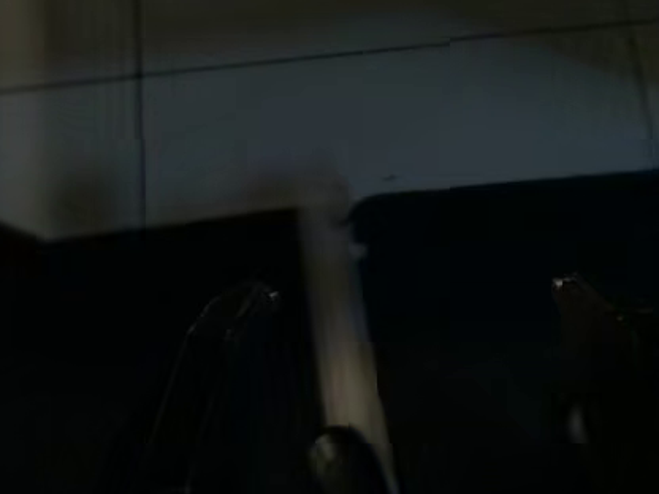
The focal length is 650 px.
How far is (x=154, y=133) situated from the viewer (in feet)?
2.566

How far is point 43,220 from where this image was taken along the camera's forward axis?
2.504 ft

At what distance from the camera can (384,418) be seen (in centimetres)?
67.9

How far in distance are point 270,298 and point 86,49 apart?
81.7cm

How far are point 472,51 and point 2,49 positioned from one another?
604 mm

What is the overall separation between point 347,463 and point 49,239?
41.5 centimetres

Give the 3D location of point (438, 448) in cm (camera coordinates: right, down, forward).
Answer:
(11.2, 20.6, 66.8)

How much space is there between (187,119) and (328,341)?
32.1 cm

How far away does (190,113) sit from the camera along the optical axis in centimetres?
78.7

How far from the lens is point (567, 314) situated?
10.9cm

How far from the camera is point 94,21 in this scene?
825 mm

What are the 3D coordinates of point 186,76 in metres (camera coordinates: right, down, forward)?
(-0.178, -0.213, 0.801)

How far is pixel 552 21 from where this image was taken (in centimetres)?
81.2

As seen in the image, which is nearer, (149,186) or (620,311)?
(620,311)

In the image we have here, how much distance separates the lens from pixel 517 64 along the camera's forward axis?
0.804 meters

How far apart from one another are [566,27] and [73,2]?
2.103 feet

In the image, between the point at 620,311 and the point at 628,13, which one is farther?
the point at 628,13

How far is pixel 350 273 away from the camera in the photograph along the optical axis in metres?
0.715

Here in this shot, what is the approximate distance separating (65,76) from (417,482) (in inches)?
25.08

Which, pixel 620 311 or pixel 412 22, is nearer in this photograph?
pixel 620 311

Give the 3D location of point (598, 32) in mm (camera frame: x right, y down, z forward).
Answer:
(349, -279, 808)
